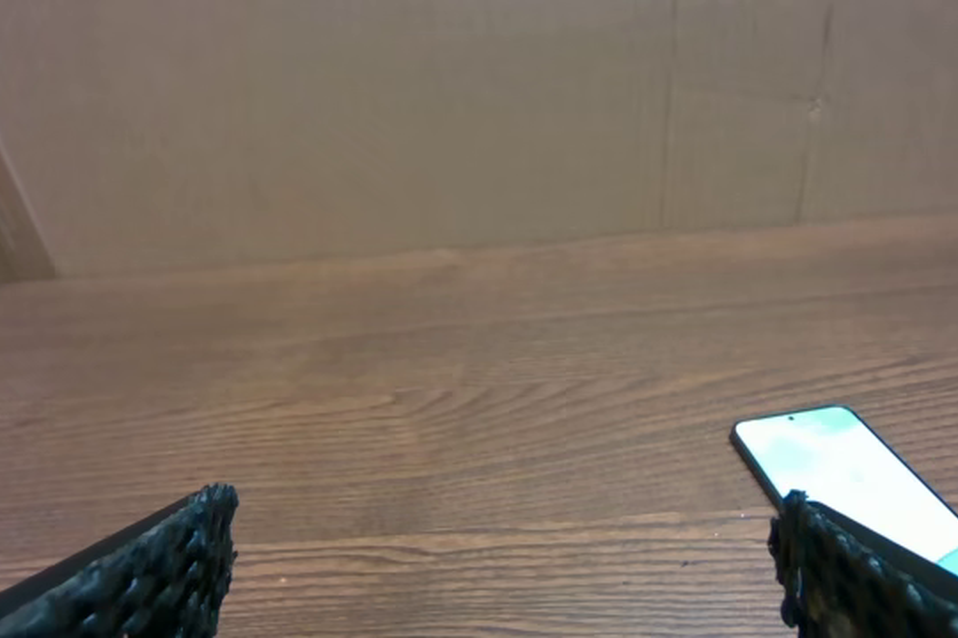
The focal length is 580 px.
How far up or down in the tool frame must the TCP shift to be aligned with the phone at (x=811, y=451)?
down: 13.4 cm
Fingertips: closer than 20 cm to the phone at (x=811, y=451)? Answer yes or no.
no
